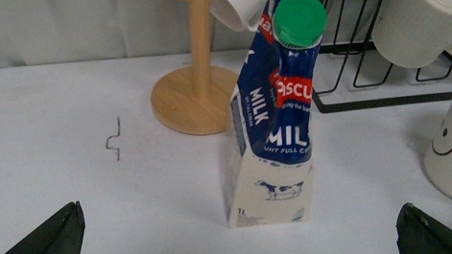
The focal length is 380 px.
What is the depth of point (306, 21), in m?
0.215
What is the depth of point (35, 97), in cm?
49.3
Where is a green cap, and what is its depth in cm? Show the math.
Location: (299, 18)
Edge pixels: (275, 15), (325, 23)
Size in the image = √((325 - 275)² + (23 - 15)²) = 51 px
True size ≈ 2.8 cm
Depth = focal length · true size / size in the image = 380 · 2.8 / 51 = 20.9 cm
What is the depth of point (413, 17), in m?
0.372
